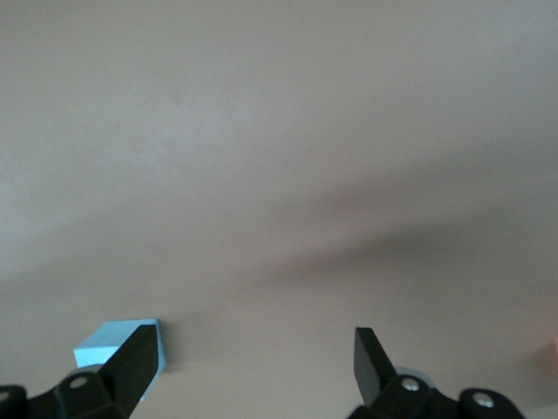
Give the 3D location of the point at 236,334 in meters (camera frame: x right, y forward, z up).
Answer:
(-0.051, 0.382, -0.141)

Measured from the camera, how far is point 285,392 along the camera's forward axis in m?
0.39

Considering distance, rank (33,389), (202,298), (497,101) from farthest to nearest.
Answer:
(33,389) → (202,298) → (497,101)

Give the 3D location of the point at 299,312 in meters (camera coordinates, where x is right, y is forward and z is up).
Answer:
(0.020, 0.373, -0.112)

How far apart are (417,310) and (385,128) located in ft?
0.65

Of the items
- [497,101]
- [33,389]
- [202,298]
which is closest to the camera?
[497,101]

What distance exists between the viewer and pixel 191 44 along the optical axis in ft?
1.08

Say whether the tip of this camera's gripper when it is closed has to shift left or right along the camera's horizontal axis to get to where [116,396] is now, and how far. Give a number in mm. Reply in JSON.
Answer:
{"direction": "left", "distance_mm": 45}

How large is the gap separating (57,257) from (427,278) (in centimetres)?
41.1

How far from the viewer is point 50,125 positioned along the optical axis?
0.35 meters

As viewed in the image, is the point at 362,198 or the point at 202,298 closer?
the point at 362,198

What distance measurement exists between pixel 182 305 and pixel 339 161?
23.5 cm

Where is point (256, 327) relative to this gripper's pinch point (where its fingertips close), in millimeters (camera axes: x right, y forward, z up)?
(-17, 215, -72)

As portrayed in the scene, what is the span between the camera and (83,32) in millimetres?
334

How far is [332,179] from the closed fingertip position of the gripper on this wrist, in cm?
21.3

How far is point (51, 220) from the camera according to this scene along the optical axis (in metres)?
0.37

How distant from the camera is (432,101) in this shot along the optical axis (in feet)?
1.07

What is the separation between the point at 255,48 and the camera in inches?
12.89

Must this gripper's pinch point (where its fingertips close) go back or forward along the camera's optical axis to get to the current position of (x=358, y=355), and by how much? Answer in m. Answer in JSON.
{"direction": "back", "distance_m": 0.022}

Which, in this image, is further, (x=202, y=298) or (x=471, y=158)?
(x=202, y=298)

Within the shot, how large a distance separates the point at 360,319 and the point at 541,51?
316mm

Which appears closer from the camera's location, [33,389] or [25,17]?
[25,17]

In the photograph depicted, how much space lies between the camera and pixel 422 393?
100 mm

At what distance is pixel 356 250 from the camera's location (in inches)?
14.05

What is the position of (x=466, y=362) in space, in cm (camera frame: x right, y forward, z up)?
(20.5, 37.1, -16.9)

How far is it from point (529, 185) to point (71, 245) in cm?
49.0

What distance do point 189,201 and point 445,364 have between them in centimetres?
33.4
